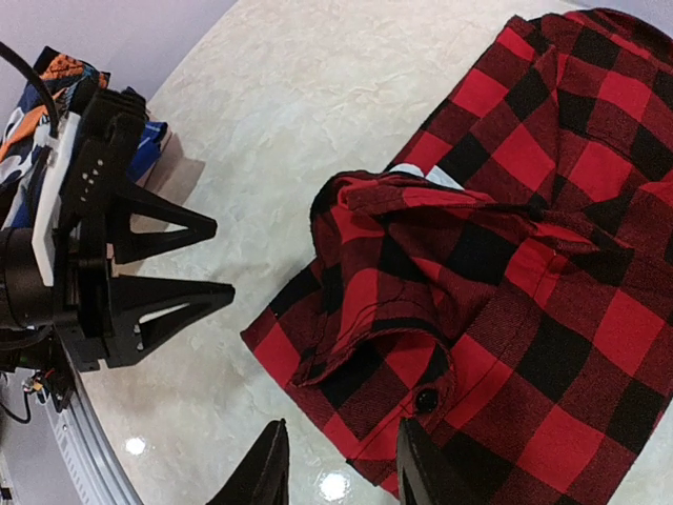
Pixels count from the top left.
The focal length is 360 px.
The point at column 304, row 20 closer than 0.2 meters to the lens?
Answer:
No.
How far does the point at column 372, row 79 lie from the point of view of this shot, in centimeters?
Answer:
32.2 centimeters.
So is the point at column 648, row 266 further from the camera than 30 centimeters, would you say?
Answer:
No.
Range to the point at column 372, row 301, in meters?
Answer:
0.170 meters.
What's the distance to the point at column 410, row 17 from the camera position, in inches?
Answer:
13.0 inches.
